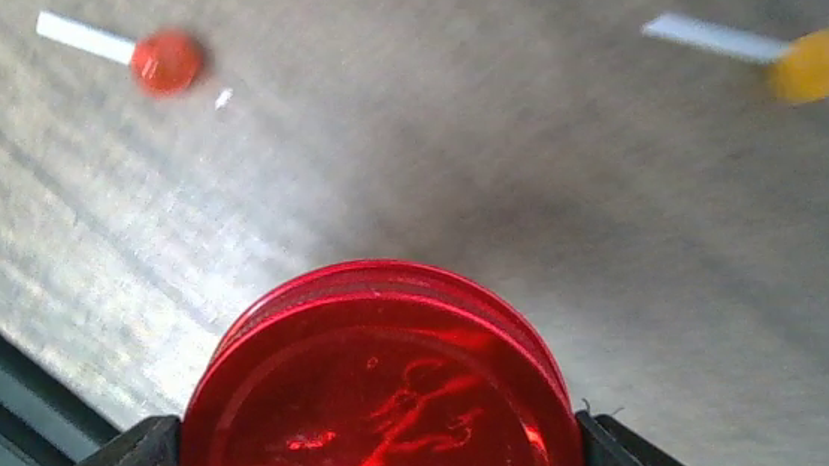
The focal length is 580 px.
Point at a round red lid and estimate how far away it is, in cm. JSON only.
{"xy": [381, 435], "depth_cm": 8.4}
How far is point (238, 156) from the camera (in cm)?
14.7
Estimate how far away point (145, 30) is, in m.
0.14
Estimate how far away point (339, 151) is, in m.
0.14
